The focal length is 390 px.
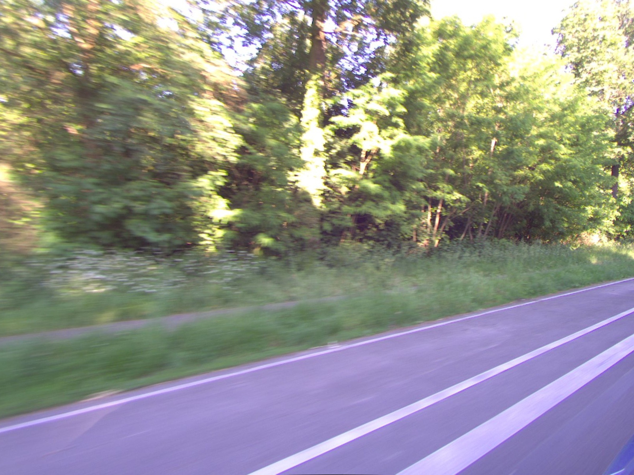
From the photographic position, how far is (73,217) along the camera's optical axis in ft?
30.3

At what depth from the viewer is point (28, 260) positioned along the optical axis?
27.8 ft

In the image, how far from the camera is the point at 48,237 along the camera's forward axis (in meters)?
8.53

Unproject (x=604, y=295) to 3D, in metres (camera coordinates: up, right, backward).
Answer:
(-1.45, 7.51, -9.93)

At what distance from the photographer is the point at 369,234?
55.3ft

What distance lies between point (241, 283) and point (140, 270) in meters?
2.30

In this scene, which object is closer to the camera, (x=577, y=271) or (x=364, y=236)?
(x=577, y=271)

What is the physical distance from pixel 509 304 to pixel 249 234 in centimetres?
891

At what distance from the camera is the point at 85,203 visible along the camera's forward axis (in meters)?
8.69

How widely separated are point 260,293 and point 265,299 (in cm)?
18

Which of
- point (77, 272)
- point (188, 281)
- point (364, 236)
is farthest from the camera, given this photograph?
point (364, 236)

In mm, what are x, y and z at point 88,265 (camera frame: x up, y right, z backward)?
(-578, -4895, -8708)

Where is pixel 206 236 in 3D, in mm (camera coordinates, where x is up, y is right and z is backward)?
(26, -3649, -13200)

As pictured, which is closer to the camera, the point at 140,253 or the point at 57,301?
the point at 57,301

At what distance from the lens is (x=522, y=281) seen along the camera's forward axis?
10.7m

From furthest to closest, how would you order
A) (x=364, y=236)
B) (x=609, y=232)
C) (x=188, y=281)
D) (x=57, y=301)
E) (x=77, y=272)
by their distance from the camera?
(x=609, y=232), (x=364, y=236), (x=188, y=281), (x=77, y=272), (x=57, y=301)

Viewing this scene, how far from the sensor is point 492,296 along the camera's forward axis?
919 centimetres

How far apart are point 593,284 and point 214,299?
464 inches

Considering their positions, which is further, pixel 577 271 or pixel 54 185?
pixel 577 271

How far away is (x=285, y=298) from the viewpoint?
9749 millimetres

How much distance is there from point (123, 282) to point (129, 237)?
88.7 inches

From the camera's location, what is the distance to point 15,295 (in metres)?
7.64

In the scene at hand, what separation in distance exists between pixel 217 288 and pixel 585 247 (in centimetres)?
2843
